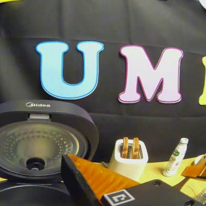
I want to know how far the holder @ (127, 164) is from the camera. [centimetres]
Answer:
56.4 centimetres.
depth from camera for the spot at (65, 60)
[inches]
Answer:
30.9 inches.
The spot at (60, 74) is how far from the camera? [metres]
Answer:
0.791 metres.
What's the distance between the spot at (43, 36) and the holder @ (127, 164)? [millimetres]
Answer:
743 millimetres.
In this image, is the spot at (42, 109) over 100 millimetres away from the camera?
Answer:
Yes.
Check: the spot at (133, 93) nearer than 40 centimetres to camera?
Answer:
No.
